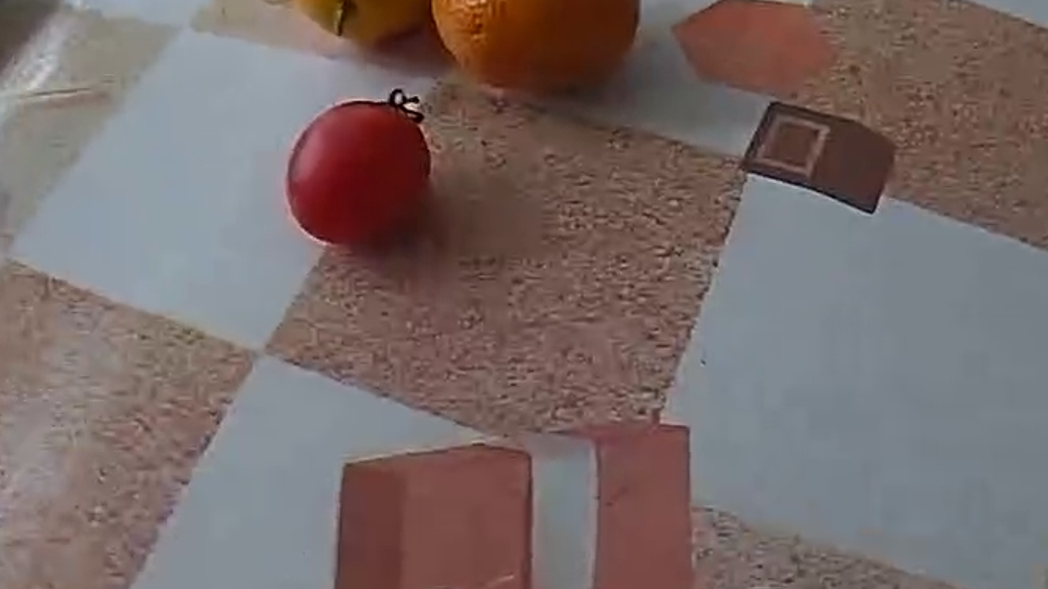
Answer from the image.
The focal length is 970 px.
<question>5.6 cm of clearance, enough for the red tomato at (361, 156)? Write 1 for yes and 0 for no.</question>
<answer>1</answer>
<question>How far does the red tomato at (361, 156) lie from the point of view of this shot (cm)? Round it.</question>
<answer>Approx. 15 cm</answer>
